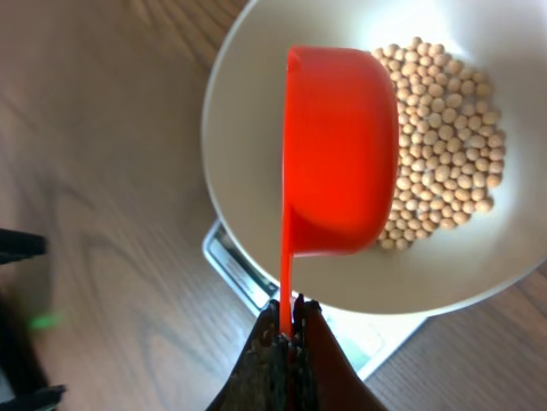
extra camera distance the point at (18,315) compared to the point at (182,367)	12.3cm.
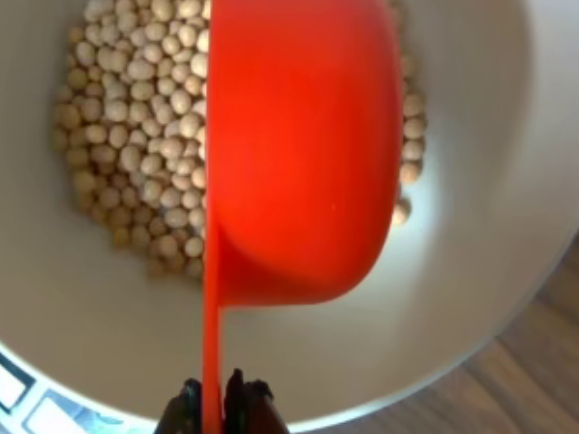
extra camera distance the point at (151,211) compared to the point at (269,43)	10.3cm.
